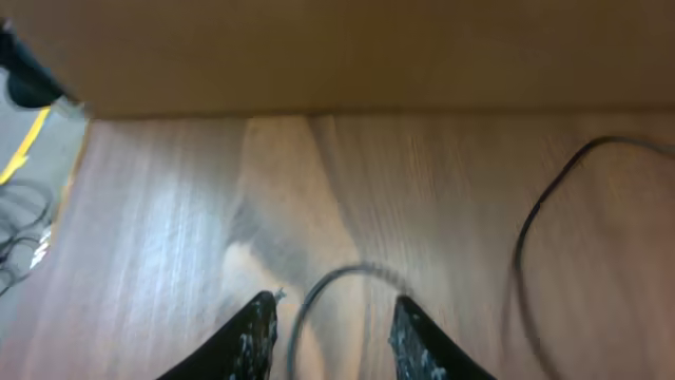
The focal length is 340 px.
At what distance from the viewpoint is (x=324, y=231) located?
0.836ft

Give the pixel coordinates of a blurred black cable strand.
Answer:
(338, 270)

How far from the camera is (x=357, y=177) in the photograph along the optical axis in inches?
10.73

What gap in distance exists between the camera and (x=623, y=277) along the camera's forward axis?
22.9 cm

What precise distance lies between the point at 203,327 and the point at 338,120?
190mm

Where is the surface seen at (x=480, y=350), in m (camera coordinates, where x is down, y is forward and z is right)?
(0.101, 0.214, 0.090)

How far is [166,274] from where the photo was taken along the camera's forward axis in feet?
0.812

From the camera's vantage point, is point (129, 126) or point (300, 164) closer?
point (300, 164)

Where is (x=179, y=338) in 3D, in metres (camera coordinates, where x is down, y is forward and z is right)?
(0.099, 0.228, -0.106)

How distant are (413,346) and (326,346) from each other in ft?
0.542

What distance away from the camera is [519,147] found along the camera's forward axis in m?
0.276

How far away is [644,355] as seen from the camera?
0.208m

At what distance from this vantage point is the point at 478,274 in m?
0.235

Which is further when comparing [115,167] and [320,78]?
[115,167]

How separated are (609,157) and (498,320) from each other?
162mm

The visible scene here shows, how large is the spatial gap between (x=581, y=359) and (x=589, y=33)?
7.96 inches

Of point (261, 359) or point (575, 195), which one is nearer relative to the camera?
point (261, 359)

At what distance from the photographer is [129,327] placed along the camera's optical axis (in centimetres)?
23.3
